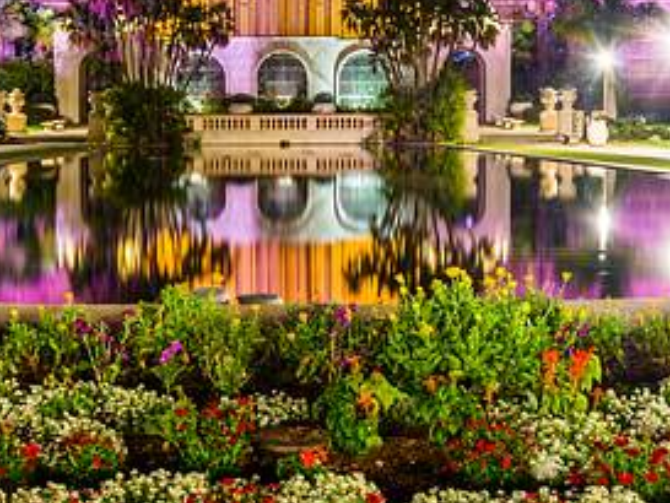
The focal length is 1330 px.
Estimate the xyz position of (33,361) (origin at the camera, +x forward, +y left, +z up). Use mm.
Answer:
(7053, 1606, -586)

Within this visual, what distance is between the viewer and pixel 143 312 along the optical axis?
24.3ft

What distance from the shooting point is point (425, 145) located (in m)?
43.2

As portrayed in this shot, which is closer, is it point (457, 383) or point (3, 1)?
point (457, 383)

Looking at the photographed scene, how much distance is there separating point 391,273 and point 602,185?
1329cm

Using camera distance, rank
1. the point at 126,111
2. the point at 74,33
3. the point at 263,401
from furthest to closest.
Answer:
1. the point at 74,33
2. the point at 126,111
3. the point at 263,401

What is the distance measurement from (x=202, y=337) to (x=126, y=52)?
45175mm

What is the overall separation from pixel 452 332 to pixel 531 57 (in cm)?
5742

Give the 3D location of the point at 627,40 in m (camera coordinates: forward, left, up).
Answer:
(57.89, -12.56, 9.11)

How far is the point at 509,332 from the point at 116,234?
32.5ft

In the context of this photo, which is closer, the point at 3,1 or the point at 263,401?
the point at 263,401

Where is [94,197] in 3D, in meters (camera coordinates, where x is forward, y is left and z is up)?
(21.51, 3.91, 0.88)

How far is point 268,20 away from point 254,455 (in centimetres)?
5766

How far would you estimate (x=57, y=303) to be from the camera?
10.4 meters

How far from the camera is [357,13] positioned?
1826 inches

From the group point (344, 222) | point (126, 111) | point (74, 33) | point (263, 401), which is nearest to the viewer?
point (263, 401)

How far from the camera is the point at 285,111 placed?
175ft

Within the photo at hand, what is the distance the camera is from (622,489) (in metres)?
5.28

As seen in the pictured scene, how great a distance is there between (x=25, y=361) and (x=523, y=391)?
2642 millimetres

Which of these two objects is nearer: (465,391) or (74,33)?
(465,391)

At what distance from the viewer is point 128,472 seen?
565 centimetres

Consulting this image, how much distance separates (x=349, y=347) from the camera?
277 inches

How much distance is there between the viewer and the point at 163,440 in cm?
603
